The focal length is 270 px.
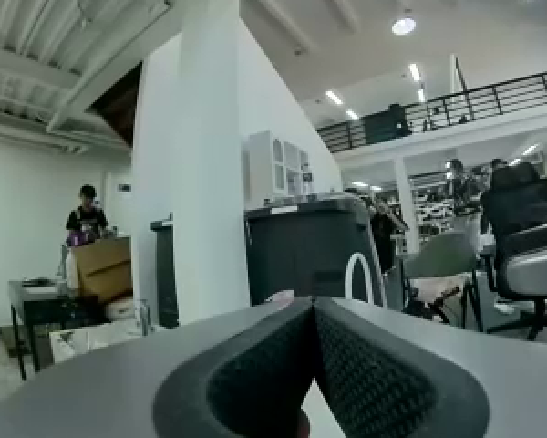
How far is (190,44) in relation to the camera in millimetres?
1203

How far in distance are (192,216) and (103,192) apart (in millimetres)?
3754

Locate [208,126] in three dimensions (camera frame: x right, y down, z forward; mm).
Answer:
(-289, -391, 1146)

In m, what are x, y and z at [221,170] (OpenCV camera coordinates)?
(-0.231, -0.207, 1.196)

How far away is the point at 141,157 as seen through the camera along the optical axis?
6.026ft

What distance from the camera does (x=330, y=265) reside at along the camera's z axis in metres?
1.143

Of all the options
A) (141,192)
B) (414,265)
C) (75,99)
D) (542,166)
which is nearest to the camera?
(414,265)

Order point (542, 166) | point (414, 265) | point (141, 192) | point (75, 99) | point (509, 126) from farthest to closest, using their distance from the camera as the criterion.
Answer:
1. point (542, 166)
2. point (509, 126)
3. point (75, 99)
4. point (141, 192)
5. point (414, 265)

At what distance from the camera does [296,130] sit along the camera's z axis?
142.57 inches

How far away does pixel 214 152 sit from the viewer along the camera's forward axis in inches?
45.86

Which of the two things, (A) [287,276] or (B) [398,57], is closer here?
(A) [287,276]

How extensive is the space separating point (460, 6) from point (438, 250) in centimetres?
700.7

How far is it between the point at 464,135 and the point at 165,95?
19.806 ft

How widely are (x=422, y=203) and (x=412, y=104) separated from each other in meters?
2.407

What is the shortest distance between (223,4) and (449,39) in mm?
6468

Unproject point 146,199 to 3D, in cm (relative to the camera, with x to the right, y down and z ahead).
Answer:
(-87.3, -11.1, 185.3)

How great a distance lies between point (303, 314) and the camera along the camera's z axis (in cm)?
10.4

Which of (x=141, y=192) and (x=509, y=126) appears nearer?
(x=141, y=192)

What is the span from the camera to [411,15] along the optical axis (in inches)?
198.28

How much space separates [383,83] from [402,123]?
1.161 m

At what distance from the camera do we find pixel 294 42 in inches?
249.69

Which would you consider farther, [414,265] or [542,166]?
[542,166]

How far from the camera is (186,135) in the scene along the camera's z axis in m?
1.170
